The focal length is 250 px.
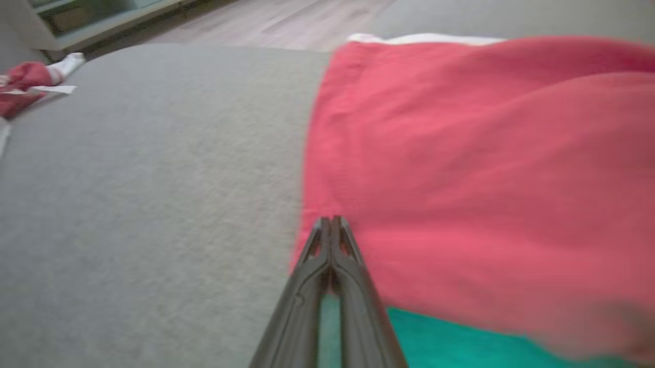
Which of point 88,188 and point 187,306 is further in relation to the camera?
point 88,188

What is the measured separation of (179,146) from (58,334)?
116mm

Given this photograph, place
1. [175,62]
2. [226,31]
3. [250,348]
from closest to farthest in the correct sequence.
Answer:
[250,348] < [175,62] < [226,31]

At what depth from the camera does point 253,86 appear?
0.216 m

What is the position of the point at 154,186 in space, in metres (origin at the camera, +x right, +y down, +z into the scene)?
(-0.101, -0.011, 0.145)

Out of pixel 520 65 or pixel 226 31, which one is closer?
pixel 520 65

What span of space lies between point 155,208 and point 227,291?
0.070 m

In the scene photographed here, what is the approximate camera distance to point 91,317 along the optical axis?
0.103 meters

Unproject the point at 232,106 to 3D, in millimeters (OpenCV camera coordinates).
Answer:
(-75, -77, 195)

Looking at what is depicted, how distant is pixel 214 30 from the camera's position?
161.4 cm

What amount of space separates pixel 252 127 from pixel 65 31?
2105 millimetres

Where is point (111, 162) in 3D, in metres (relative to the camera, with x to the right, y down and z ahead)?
(-0.146, -0.029, 0.166)

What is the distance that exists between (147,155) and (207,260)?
10.4 cm

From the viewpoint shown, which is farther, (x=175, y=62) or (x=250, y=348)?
(x=175, y=62)

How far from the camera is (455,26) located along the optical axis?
0.371 metres

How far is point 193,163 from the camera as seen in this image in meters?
0.154

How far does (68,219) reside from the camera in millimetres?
139

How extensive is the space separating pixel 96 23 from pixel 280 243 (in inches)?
86.30

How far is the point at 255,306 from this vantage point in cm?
9.7

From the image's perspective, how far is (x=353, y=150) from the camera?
4.62 inches

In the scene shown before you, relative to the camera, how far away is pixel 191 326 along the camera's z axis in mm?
96

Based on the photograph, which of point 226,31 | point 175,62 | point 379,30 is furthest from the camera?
point 226,31
